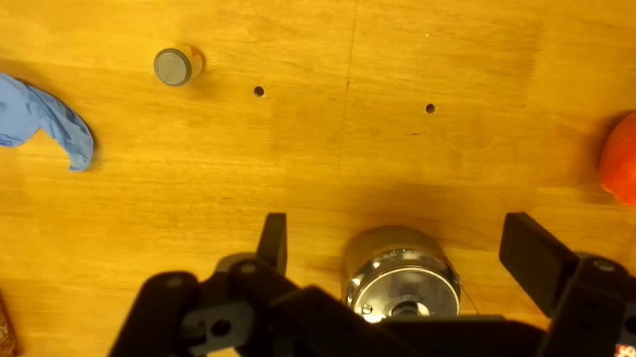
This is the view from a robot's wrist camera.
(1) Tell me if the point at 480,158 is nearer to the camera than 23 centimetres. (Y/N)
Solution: N
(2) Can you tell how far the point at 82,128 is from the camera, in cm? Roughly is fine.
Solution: 38 centimetres
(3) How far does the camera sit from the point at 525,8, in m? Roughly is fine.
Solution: 0.35 metres
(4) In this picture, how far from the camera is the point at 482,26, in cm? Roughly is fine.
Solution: 35 centimetres
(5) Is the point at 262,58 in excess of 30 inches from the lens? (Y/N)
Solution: N
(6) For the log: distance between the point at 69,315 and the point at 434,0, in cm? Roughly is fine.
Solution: 50 centimetres
